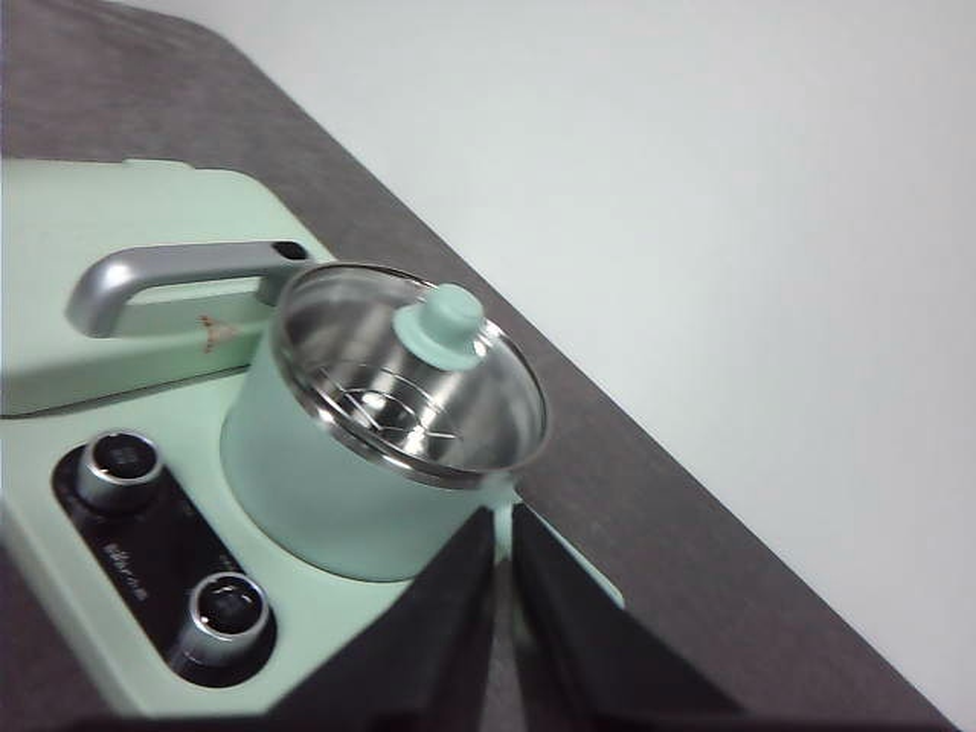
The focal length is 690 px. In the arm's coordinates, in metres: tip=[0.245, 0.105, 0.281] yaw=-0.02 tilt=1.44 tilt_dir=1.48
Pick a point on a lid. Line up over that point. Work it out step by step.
Lid: pixel (414, 382)
Where the gripper would land: below the image
Error right in the image ≈ 0.019 m
Error up in the image ≈ 0.268 m
Image right, in the arm's axes = (cos(yaw), sin(yaw)) = (cos(-0.02), sin(-0.02)) = (1.000, -0.020)
Image up, in the arm's axes = (-sin(yaw), cos(yaw)) = (0.020, 1.000)
Move = error right * image right + error up * image up = 0.019 * (1.000, -0.020) + 0.268 * (0.020, 1.000) = (0.024, 0.268) m
New position = tip + move = (0.245, 0.105) + (0.024, 0.268) = (0.269, 0.373) m
Distance to move = sqrt(0.024^2 + 0.268^2) = 0.269 m
Lined up before moving (within 0.02 m)? 0.269 >= 0.02, so no
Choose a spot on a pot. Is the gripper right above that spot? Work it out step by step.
Pot: pixel (336, 482)
Where the gripper would land: below the image
Error right in the image ≈ -0.008 m
Error up in the image ≈ 0.158 m
Image right, in the arm's axes = (cos(yaw), sin(yaw)) = (cos(-0.02), sin(-0.02)) = (1.000, -0.020)
Image up, in the arm's axes = (-sin(yaw), cos(yaw)) = (0.020, 1.000)
Move = error right * image right + error up * image up = -0.008 * (1.000, -0.020) + 0.158 * (0.020, 1.000) = (-0.005, 0.158) m
New position = tip + move = (0.245, 0.105) + (-0.005, 0.158) = (0.240, 0.263) m
Distance to move = sqrt((-0.005)^2 + 0.158^2) = 0.158 m
Lined up (within 0.02 m)? 0.158 >= 0.02, so no
